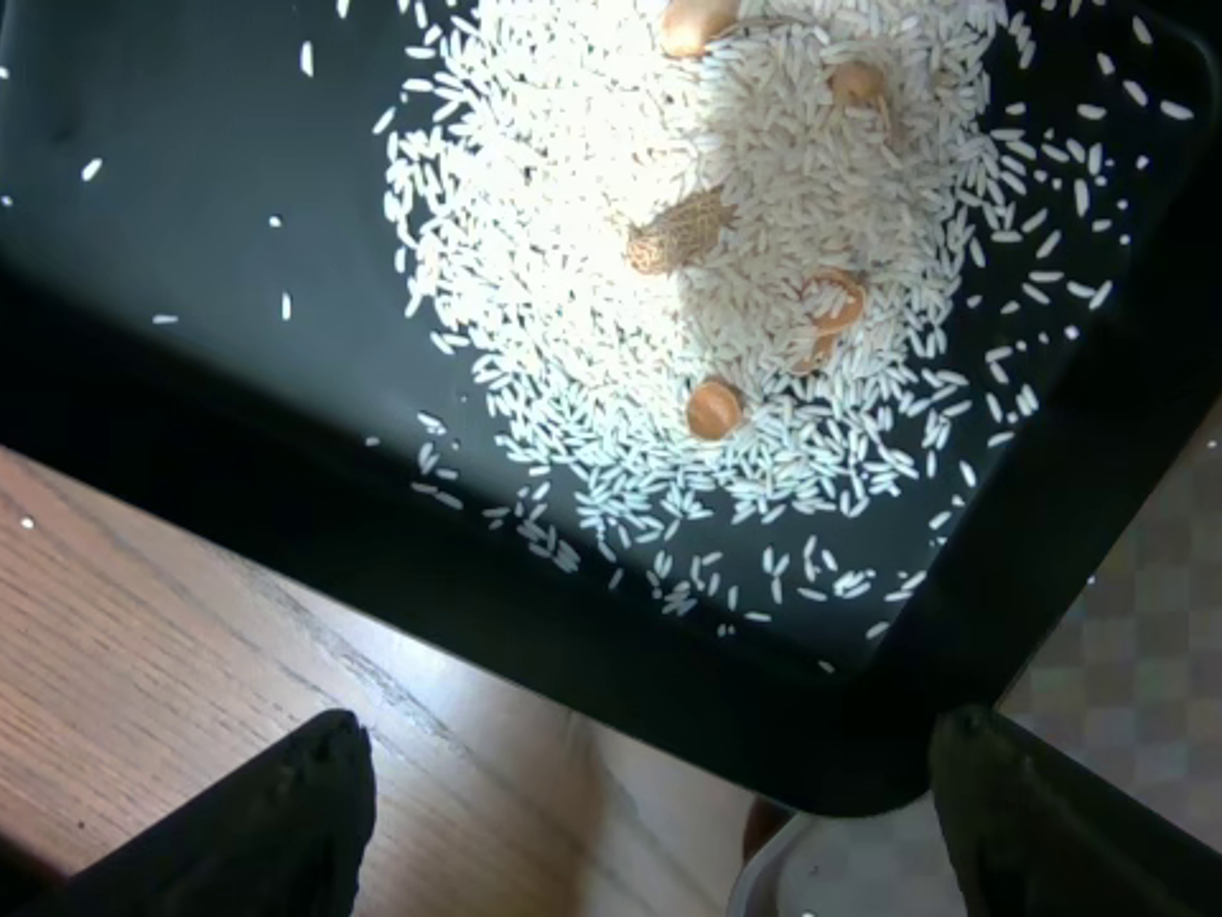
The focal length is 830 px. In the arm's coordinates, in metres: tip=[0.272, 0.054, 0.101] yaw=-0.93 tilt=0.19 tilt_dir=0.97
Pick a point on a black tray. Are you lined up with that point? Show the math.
Black tray: at (159, 154)
Where the gripper would land: (671, 478)
Error right in the picture ≈ -0.119 m
Error up in the picture ≈ 0.074 m
Picture right, in the arm's axes = (cos(yaw), sin(yaw)) = (cos(-0.93), sin(-0.93)) = (0.598, -0.802)
Picture up, in the arm's axes = (-sin(yaw), cos(yaw)) = (0.802, 0.598)
Move = error right × picture right + error up × picture up = -0.119 × (0.598, -0.802) + 0.074 × (0.802, 0.598) = (-0.012, 0.140) m
Target = tip + move = (0.272, 0.054) + (-0.012, 0.140) = (0.260, 0.194) m
Distance to move = √((-0.012)² + 0.140²) = 0.141 m
Lined up (within 0.02 m)? 0.141 ≥ 0.02, so no
